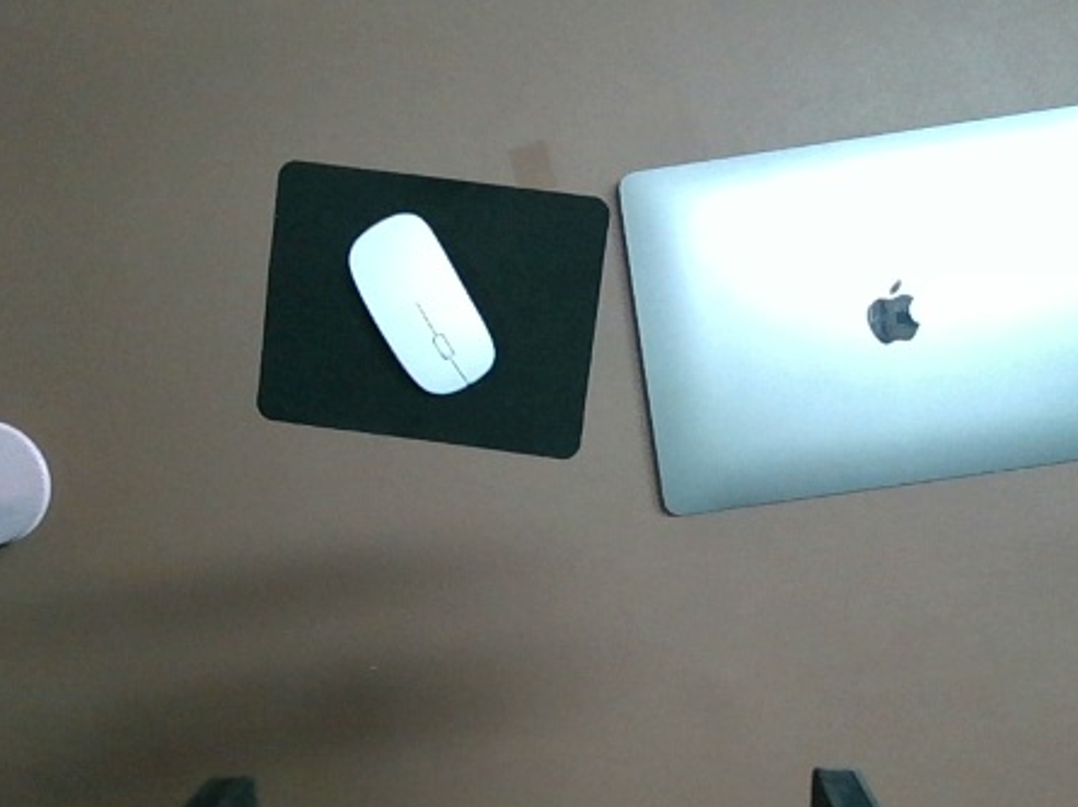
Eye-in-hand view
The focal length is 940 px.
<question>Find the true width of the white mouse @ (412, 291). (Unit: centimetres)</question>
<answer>It's about 5.5 cm across.</answer>
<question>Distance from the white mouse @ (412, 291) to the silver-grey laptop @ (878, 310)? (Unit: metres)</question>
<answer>About 0.280 m, straight-line.</answer>
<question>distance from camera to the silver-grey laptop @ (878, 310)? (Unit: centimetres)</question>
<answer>About 56.4 cm from the camera.</answer>
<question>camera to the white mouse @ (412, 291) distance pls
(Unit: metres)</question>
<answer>The camera is 0.556 m from the white mouse @ (412, 291).</answer>
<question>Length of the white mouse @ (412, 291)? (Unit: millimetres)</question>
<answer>My estimate is 111 mm.</answer>
